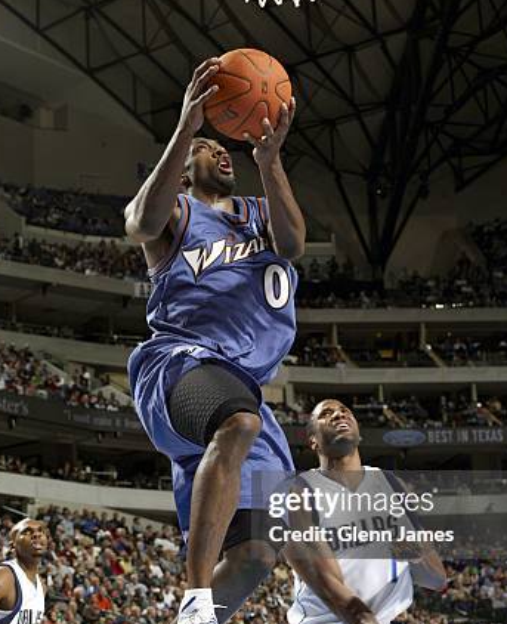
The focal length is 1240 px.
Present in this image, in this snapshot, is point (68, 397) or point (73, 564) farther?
point (68, 397)

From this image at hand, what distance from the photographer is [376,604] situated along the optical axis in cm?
502

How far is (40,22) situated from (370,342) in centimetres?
1475

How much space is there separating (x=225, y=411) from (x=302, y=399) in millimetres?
34077

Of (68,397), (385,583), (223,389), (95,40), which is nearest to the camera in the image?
(223,389)

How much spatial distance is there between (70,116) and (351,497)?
3627 cm

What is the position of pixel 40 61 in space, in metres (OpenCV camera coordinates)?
(-6.37, -7.49, 37.44)

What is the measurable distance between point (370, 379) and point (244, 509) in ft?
113

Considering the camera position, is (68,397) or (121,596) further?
(68,397)

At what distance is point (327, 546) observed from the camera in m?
4.74

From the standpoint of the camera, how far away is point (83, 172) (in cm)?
3997

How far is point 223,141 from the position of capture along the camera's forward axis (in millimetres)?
37529

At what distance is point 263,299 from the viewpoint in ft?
14.9

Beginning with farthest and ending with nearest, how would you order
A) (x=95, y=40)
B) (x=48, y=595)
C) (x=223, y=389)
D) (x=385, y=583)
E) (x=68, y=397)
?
(x=95, y=40) → (x=68, y=397) → (x=48, y=595) → (x=385, y=583) → (x=223, y=389)

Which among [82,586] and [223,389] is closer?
[223,389]

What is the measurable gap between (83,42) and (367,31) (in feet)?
29.2

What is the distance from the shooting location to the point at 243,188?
40.3m

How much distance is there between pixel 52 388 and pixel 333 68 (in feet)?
42.7

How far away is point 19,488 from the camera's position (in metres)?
28.9

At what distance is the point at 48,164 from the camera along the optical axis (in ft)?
130

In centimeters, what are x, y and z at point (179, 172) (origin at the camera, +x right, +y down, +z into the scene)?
(-25, -47, 418)

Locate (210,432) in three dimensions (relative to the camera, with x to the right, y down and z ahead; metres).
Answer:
(-0.14, 0.39, 4.05)

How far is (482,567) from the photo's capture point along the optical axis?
17.6ft
